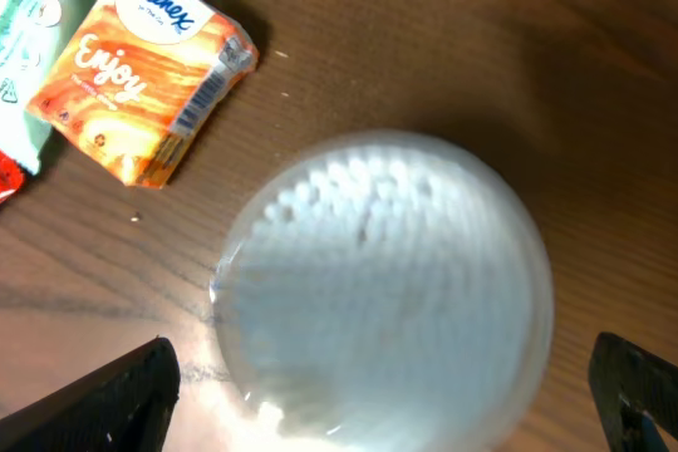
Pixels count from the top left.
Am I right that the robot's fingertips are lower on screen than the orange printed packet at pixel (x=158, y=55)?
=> yes
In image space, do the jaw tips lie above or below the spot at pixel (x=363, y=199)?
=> below
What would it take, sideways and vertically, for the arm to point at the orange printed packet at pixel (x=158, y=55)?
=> left by 3.2 inches, up by 2.6 inches
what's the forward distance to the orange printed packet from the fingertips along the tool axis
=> approximately 3.5 inches
